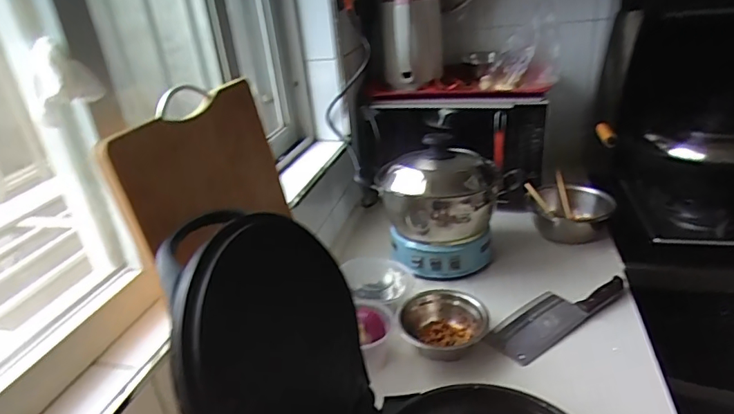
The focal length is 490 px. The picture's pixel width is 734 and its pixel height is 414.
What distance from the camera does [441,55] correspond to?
5.308 ft

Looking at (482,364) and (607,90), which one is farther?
(607,90)

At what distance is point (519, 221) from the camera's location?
3.843 feet

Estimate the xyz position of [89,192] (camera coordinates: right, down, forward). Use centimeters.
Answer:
(-33.2, -1.8, 58.6)

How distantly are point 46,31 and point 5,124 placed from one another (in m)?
0.590

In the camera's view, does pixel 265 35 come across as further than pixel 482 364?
Yes

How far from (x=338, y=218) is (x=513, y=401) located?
0.735m

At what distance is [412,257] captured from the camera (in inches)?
39.10

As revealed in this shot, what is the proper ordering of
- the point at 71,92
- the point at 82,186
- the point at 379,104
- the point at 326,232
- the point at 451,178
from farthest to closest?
the point at 379,104 → the point at 326,232 → the point at 451,178 → the point at 82,186 → the point at 71,92

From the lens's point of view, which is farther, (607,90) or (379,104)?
(607,90)

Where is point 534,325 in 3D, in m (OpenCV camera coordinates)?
(0.289, 0.203, 0.844)

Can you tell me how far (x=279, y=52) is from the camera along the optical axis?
1.157 m

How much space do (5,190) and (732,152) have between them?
1539 mm

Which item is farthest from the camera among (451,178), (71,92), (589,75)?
(589,75)

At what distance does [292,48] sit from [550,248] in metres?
0.760

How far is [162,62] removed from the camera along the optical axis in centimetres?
132.8

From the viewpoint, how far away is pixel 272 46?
115.7 cm

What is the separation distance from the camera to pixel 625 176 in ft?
4.312

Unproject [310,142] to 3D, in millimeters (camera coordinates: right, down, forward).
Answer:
(-138, -157, 1198)

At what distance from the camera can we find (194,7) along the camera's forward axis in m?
1.136

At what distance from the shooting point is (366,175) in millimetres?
1009

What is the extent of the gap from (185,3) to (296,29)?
0.830ft

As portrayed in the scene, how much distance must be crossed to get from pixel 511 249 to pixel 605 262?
0.633 ft
